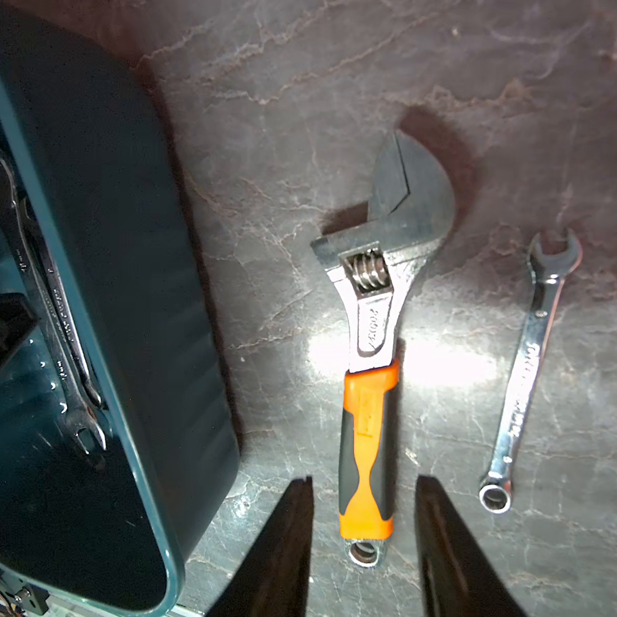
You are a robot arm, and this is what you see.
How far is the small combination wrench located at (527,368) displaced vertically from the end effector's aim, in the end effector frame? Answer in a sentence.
The up/down offset of the small combination wrench located at (527,368) from the tool axis, in the end effector's frame, is 0.5 cm up.
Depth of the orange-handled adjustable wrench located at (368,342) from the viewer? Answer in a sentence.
From the lens, the orange-handled adjustable wrench located at (368,342) is about 14.5 cm away.
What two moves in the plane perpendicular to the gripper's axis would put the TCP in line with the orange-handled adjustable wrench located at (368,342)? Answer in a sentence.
The sideways and vertical offset from the gripper's axis to the orange-handled adjustable wrench located at (368,342) is 0.3 cm right and 1.0 cm up.
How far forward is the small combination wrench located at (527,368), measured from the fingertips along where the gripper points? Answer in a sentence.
The axial distance from the jaws to the small combination wrench located at (527,368) is 5.0 cm.
